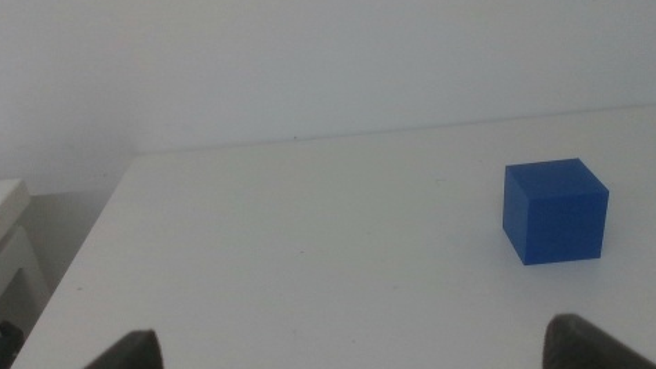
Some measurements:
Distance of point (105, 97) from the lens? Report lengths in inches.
24.3 inches

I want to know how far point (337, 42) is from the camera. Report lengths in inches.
23.2 inches

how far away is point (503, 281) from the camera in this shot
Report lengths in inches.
15.3 inches

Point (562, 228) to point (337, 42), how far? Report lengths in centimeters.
29.3 centimeters

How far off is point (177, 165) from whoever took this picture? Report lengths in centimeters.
61.3 centimeters

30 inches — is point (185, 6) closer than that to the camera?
yep

